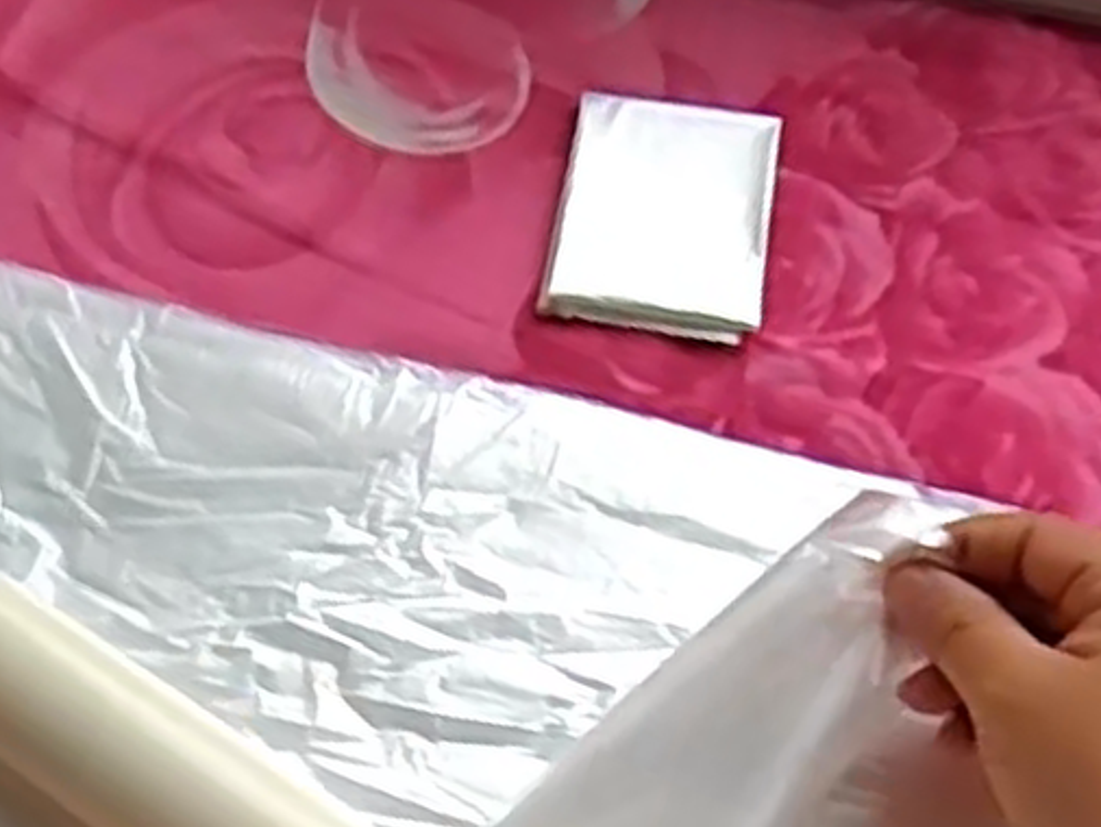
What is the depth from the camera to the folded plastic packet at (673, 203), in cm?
46.6
